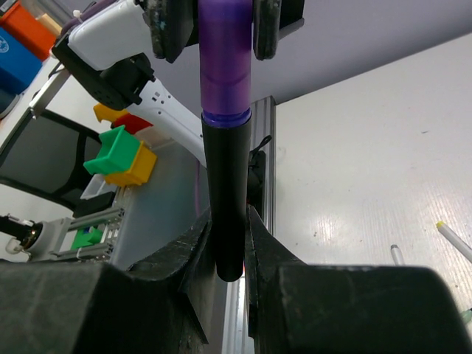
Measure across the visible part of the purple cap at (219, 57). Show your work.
Physical size ~ 1.4 cm
Opposite edges: (200, 57), (251, 57)
Size in pixels = 251 - 200 = 51 px
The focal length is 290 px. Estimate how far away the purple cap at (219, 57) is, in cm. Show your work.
Distance from the camera = focal length * physical size / size in pixels = 290 * 1.4 / 51 = 8.0 cm
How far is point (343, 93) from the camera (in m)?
0.70
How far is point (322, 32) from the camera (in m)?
0.67
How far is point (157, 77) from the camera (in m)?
0.80
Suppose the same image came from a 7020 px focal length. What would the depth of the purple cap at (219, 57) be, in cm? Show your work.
Distance from the camera = focal length * physical size / size in pixels = 7020 * 1.4 / 51 = 192.7 cm
